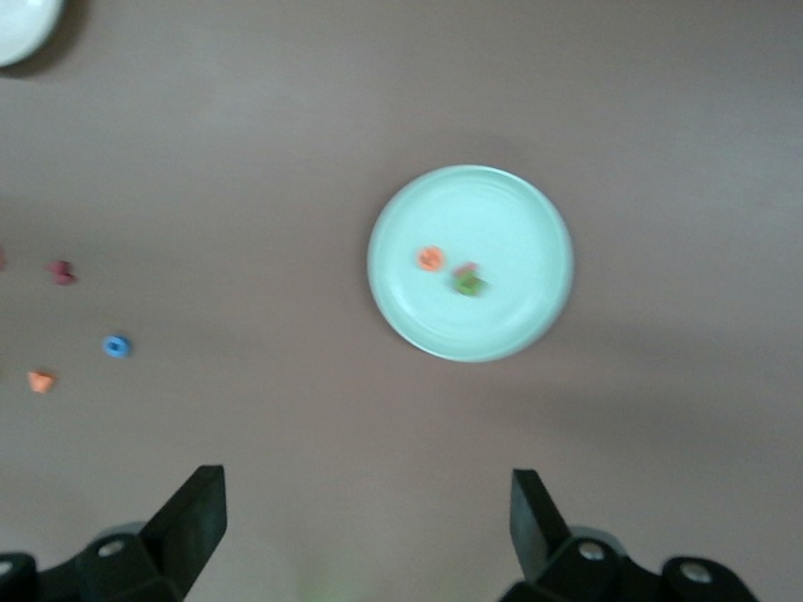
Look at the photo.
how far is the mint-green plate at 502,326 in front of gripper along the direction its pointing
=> around 35.0 centimetres
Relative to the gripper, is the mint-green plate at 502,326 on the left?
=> no
